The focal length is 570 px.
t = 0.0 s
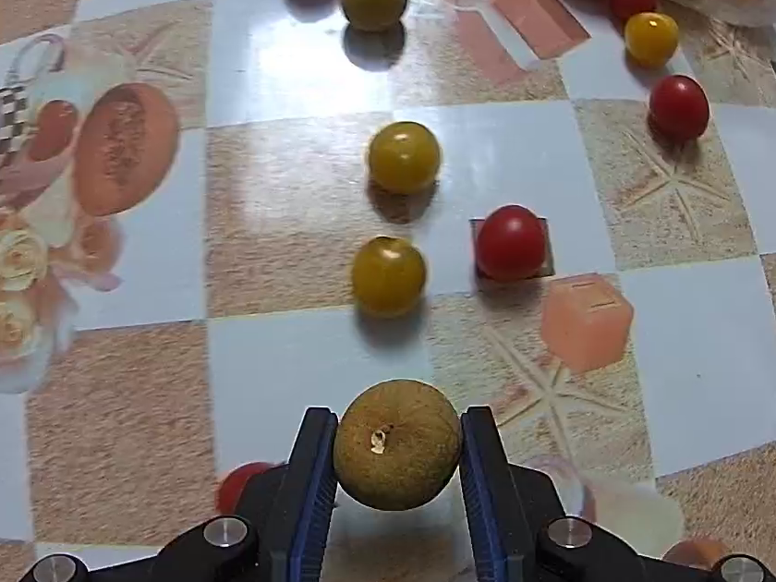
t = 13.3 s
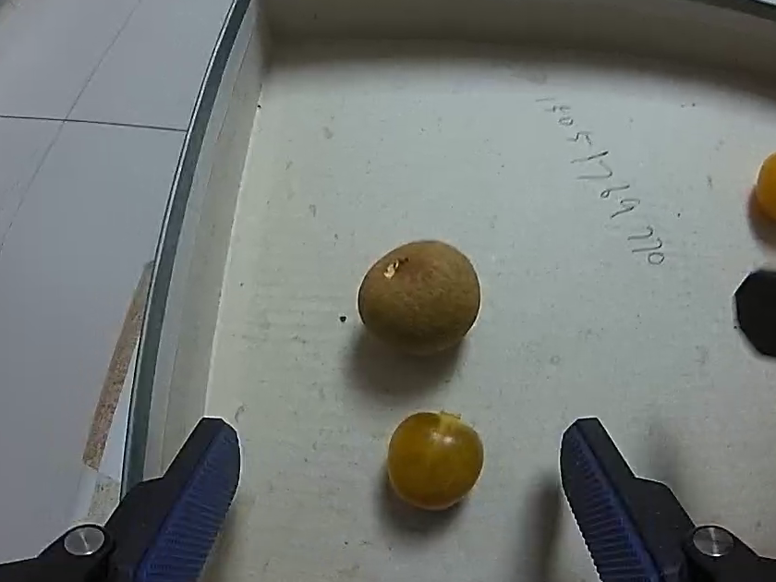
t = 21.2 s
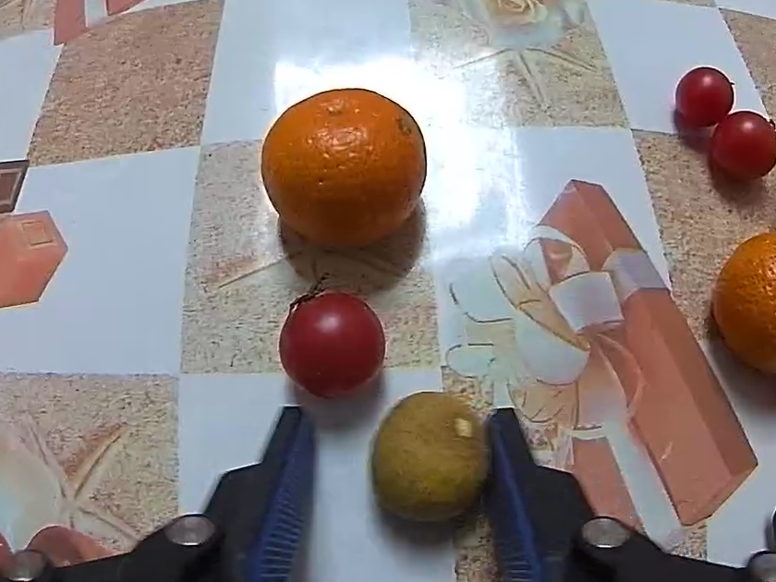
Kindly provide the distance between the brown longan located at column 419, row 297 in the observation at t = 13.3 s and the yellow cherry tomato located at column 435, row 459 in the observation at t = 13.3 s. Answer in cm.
about 3.5 cm
